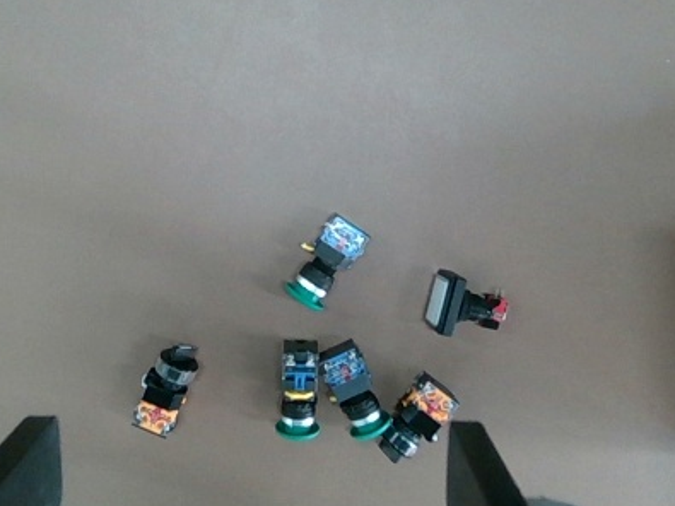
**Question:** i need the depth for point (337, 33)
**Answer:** Roughly 0.538 m.

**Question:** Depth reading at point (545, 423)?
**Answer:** Roughly 0.611 m.

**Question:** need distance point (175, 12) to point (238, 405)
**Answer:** Roughly 0.342 m.

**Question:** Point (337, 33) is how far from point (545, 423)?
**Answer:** Roughly 0.388 m.

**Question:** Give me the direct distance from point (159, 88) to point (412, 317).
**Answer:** Roughly 0.291 m.

